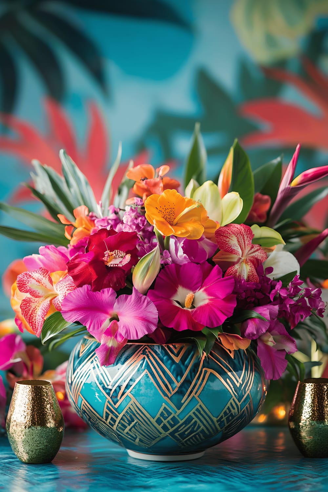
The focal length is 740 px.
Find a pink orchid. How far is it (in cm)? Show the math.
Pixel: (111, 317)
Edge pixels: (62, 305), (155, 328)
Span in pixels = sqrt((155 - 62)^2 + (328 - 305)^2) = 96 px
True span: about 10.9 cm
Distance from the camera = focal length * true span / span in pixels = 740 * 10.9 / 96 = 84.0 cm
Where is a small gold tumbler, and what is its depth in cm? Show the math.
Pixel: (34, 421)
Edge pixels: (32, 380), (36, 463)
Span in pixels = sqrt((36 - 32)^2 + (463 - 380)^2) = 83 px
True span: about 10.1 cm
Distance from the camera = focal length * true span / span in pixels = 740 * 10.1 / 83 = 90.0 cm
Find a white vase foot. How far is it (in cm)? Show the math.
Pixel: (164, 456)
Edge pixels: (128, 454), (201, 457)
Span in pixels = sqrt((201 - 128)^2 + (457 - 454)^2) = 73 px
True span: about 9.2 cm
Distance from the camera = focal length * true span / span in pixels = 740 * 9.2 / 73 = 93.3 cm
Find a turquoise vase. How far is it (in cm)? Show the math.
Pixel: (165, 397)
Edge pixels: (68, 392), (264, 398)
Span in pixels = sqrt((264 - 68)^2 + (398 - 392)^2) = 196 px
True span: about 23.3 cm
Distance from the camera = focal length * true span / span in pixels = 740 * 23.3 / 196 = 88.0 cm
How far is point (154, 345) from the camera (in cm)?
88.4
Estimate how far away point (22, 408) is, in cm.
89.9
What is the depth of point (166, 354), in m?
0.877
